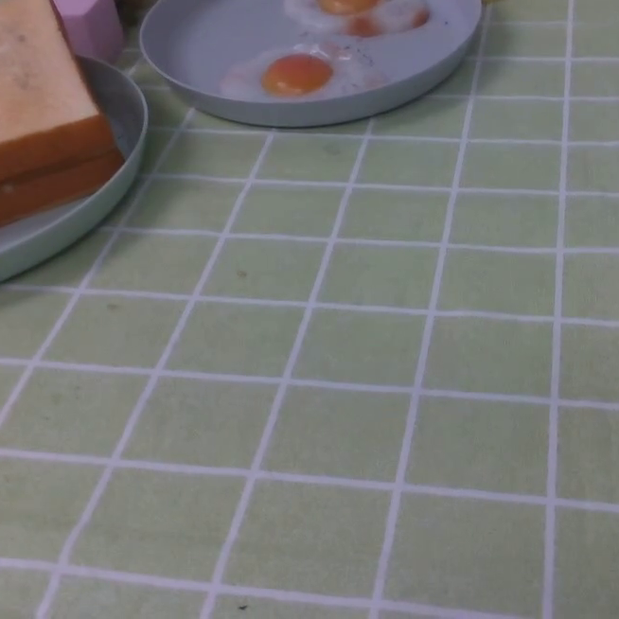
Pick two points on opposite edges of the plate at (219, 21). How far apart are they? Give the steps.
Real size ≈ 18.3 cm
Edges: (143, 54), (481, 17)
Size in the image = sqrt((481 - 143)^2 + (54 - 17)^2) = 340 px
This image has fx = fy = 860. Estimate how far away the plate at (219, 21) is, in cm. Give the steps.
Depth = focal length * real size / size in the image = 860 * 18.3 / 340 = 46.3 cm
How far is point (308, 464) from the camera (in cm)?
28.3
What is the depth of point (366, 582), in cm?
25.1
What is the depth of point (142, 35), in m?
0.46
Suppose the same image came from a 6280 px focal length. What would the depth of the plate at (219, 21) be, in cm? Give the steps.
Depth = focal length * real size / size in the image = 6280 * 18.3 / 340 = 338.0 cm
